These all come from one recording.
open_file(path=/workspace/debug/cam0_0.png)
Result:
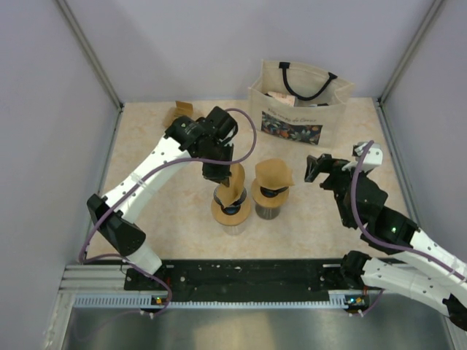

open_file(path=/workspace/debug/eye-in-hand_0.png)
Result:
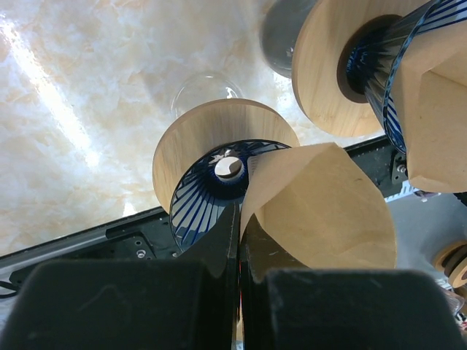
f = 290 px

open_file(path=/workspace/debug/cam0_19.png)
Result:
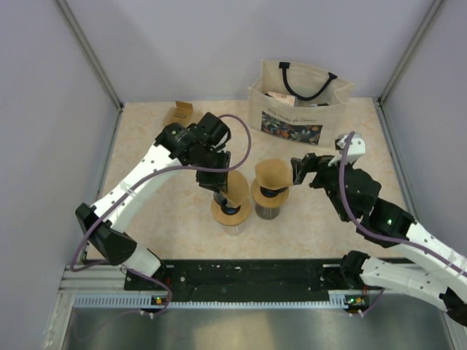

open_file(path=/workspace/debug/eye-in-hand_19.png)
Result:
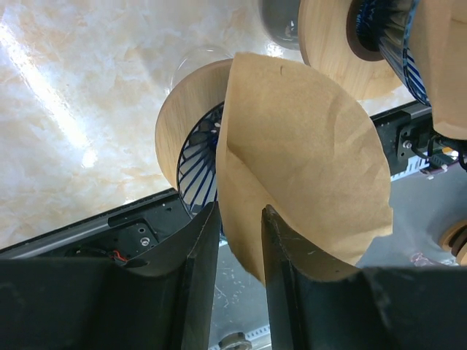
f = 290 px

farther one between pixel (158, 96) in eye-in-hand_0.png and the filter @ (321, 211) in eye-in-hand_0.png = pixel (158, 96) in eye-in-hand_0.png
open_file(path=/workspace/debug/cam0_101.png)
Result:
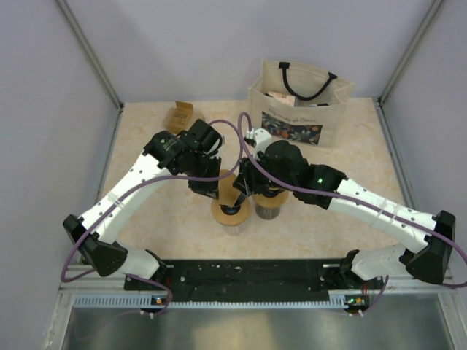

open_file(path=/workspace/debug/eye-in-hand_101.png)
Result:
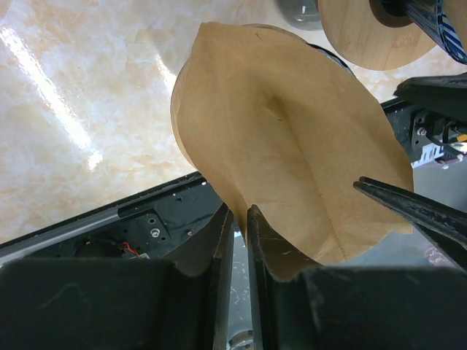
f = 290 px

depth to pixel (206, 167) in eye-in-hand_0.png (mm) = 221
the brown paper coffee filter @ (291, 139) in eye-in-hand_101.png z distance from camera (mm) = 168
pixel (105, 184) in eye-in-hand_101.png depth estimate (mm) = 369
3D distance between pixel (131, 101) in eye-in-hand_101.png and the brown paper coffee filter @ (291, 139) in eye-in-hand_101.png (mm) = 223
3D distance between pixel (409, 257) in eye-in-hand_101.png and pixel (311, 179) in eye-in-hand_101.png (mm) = 649
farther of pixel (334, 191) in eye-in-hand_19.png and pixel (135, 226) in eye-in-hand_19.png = pixel (135, 226) in eye-in-hand_19.png
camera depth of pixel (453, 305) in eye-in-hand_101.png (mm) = 30
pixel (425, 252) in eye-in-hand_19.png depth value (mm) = 704
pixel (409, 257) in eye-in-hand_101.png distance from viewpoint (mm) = 671
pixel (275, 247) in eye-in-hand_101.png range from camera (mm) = 88
